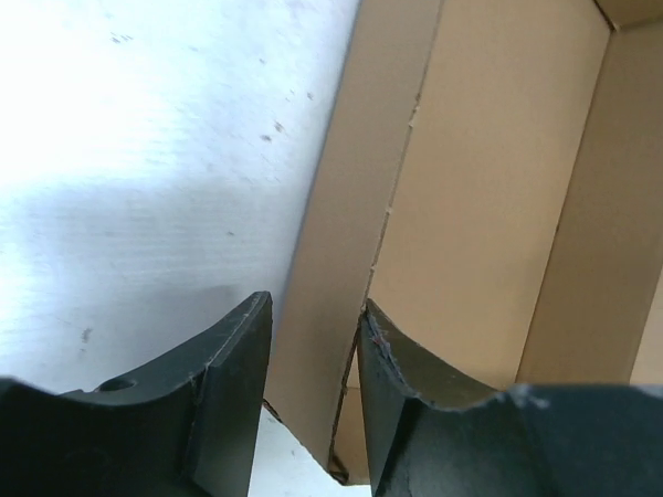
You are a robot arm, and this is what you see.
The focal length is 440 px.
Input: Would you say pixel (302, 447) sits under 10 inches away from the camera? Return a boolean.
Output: true
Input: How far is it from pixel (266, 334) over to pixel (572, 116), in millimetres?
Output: about 228 millimetres
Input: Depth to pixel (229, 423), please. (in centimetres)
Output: about 8.9 centimetres
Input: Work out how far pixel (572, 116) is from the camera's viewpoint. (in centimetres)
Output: about 25.7 centimetres
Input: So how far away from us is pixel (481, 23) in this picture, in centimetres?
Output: about 20.8 centimetres
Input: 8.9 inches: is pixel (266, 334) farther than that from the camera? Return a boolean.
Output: false
